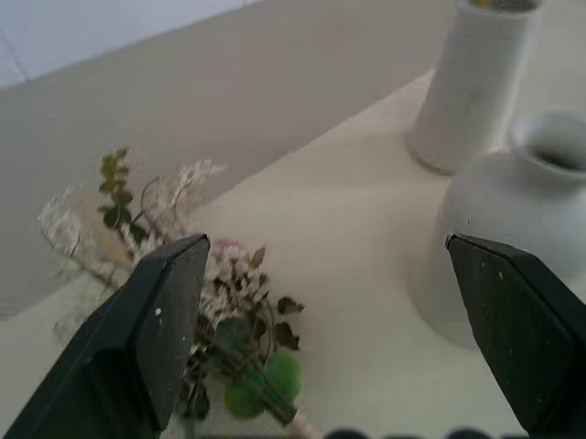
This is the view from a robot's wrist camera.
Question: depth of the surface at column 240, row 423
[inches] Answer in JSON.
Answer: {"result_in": 8.5}

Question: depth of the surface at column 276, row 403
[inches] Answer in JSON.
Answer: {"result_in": 7.9}

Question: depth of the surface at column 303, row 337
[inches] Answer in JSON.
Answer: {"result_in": 9.8}

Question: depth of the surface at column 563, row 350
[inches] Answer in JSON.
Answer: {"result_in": 2.4}

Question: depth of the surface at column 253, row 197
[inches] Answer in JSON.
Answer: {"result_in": 13.2}

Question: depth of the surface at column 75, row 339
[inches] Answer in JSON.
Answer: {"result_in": 2.4}

